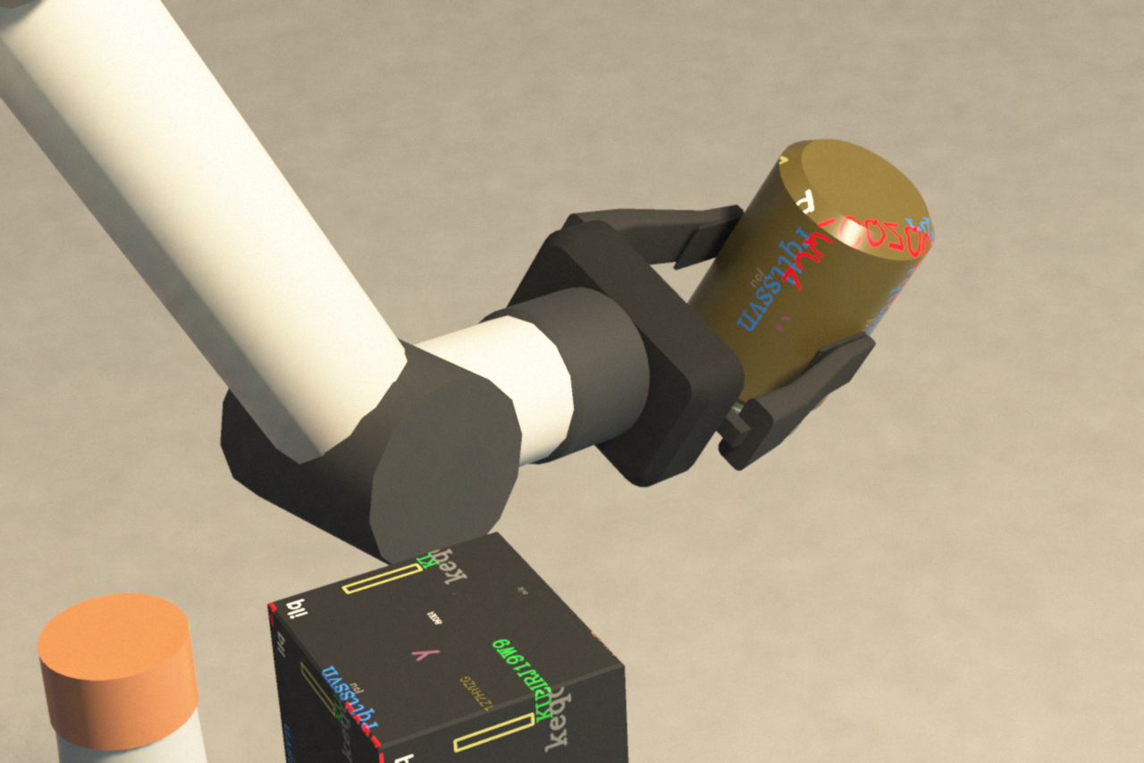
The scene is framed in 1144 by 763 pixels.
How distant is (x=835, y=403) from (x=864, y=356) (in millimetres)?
1446

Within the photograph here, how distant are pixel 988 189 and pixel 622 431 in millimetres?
1961

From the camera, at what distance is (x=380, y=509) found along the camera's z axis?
2.555 ft

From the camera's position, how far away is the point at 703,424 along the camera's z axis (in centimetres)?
88.9

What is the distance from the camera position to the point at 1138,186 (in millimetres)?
2783

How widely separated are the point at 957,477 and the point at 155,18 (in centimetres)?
166.6

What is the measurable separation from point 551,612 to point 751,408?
23.8 centimetres

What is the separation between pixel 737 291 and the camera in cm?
96.7

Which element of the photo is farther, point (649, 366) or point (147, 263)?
point (649, 366)

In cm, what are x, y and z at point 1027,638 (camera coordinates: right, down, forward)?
(36.3, 20.5, 206.9)

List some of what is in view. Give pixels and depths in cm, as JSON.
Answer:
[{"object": "jar", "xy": [812, 260], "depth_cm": 94.3}]

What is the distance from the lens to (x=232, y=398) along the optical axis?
813 mm

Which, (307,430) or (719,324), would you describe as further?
(719,324)

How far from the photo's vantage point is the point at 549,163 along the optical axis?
2.896m

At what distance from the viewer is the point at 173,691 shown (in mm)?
512

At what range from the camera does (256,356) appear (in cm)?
75.4

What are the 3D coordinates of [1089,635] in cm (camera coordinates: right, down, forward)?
(41.2, 20.3, 206.9)
